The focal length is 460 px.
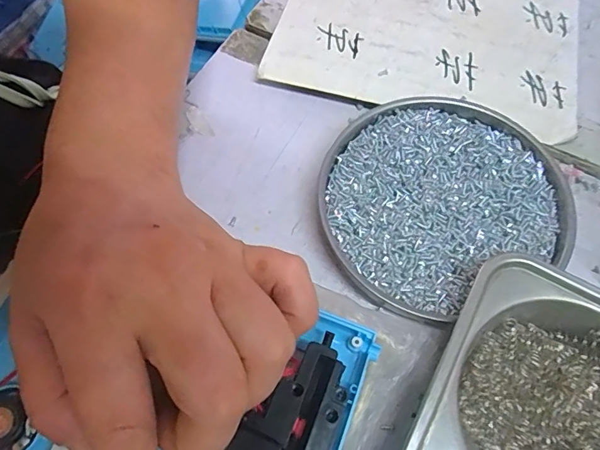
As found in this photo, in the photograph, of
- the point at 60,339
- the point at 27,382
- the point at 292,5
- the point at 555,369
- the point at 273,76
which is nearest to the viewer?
the point at 60,339

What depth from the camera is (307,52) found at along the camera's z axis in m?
0.32

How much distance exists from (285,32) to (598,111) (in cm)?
21.8

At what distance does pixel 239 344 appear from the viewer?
0.487ft

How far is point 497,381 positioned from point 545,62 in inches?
8.98

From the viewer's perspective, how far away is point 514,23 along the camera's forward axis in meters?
0.34

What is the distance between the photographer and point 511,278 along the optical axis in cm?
22.0

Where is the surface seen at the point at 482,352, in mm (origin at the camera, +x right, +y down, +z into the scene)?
(87, 61, 219)

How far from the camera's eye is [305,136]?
302mm

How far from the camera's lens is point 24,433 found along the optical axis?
7.41 inches

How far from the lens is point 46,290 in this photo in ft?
0.48

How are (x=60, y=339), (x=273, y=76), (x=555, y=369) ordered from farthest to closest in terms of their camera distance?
1. (x=273, y=76)
2. (x=555, y=369)
3. (x=60, y=339)

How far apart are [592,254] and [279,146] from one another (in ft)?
0.65

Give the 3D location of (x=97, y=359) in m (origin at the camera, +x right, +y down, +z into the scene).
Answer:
(-0.061, 0.041, 0.139)

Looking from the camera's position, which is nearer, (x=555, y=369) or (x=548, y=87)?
(x=555, y=369)

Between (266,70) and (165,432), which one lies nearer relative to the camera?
(165,432)

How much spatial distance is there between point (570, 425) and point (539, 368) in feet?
0.09

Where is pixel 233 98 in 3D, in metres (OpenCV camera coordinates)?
(-0.045, -0.086, 0.312)

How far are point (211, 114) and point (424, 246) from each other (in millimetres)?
162

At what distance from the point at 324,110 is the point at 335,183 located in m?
0.07

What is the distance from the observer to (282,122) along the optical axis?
0.31 metres

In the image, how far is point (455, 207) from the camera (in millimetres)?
263
